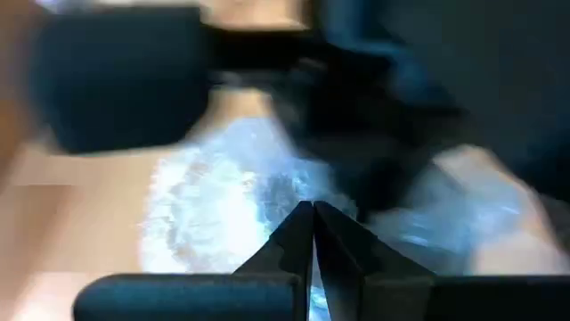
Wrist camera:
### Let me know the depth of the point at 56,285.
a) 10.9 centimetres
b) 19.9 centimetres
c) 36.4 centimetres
b

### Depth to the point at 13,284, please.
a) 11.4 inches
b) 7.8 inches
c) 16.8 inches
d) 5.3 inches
b

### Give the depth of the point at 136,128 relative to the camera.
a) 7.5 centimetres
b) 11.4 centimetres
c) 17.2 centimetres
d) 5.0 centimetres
a

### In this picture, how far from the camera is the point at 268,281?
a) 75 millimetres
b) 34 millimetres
b

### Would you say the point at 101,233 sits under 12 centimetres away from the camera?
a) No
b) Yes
a

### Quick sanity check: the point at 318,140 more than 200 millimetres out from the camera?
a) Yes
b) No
b

